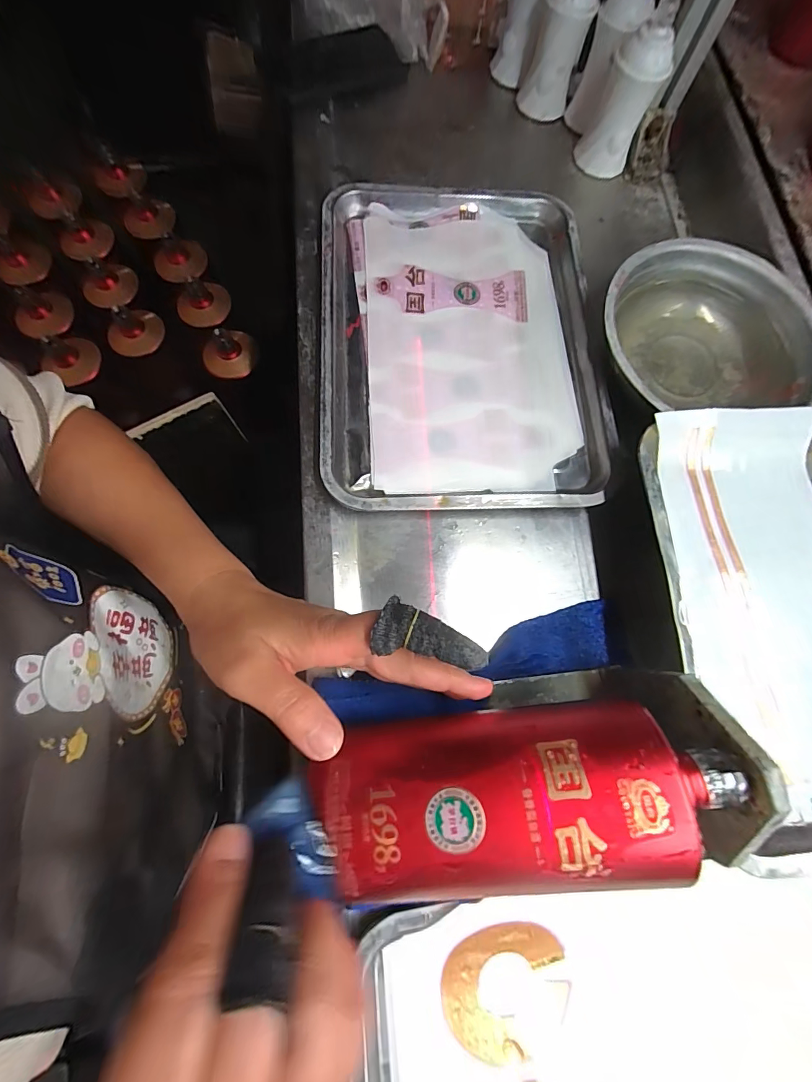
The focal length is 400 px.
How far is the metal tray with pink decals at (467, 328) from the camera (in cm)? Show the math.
Endpoints: (467, 193), (467, 511)
Physical size ≈ 29.7 cm
Apparent size = 511 - 193 = 318 px
Depth = focal length * physical size / apparent size = 400 * 29.7 / 318 = 37.4 cm
